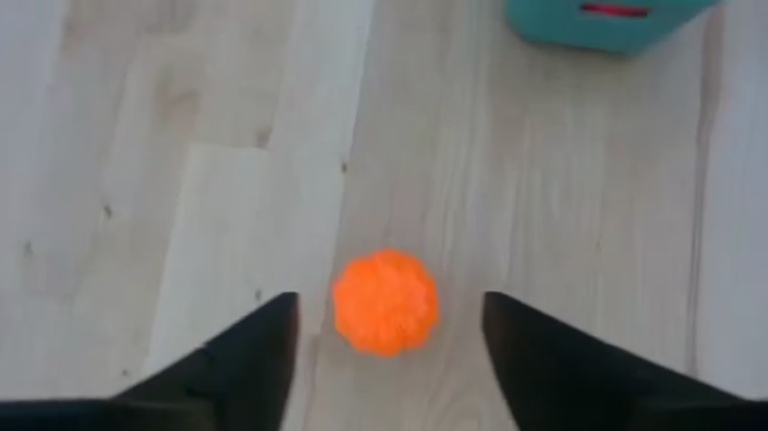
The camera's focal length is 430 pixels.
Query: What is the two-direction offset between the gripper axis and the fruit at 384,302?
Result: Go 0.1 inches to the right and 1.4 inches down.
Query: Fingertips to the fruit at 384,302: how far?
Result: That's about 3.3 inches.
